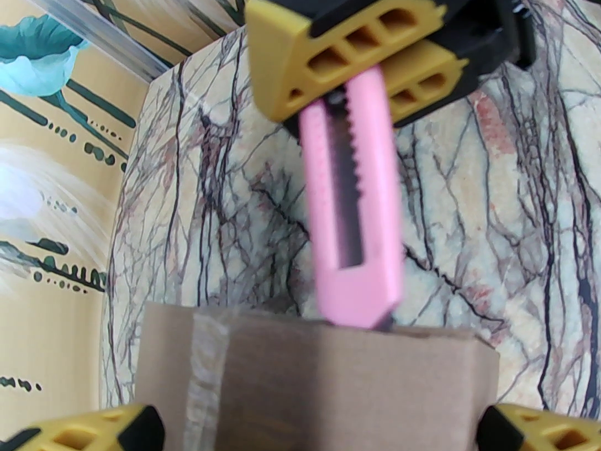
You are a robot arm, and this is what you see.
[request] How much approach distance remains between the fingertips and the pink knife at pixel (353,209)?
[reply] Roughly 33 millimetres ahead of the tips.
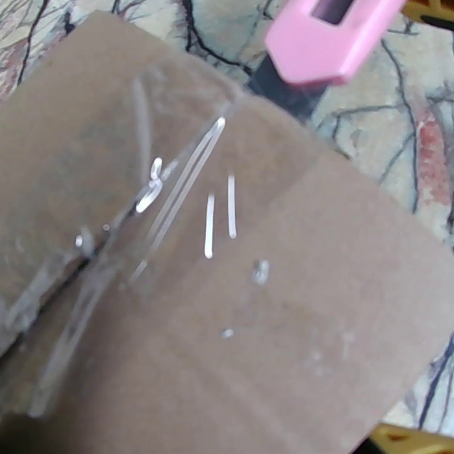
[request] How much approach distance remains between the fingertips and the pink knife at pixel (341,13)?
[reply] Roughly 35 millimetres ahead of the tips.
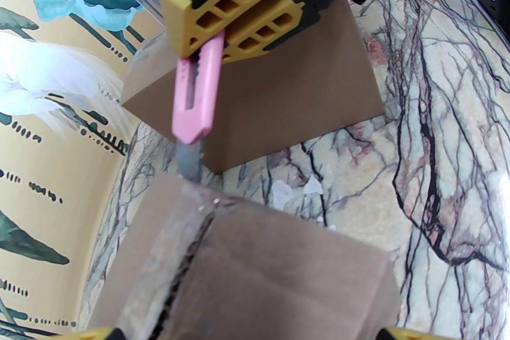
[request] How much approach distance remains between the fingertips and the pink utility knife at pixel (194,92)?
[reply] Roughly 88 millimetres ahead of the tips.
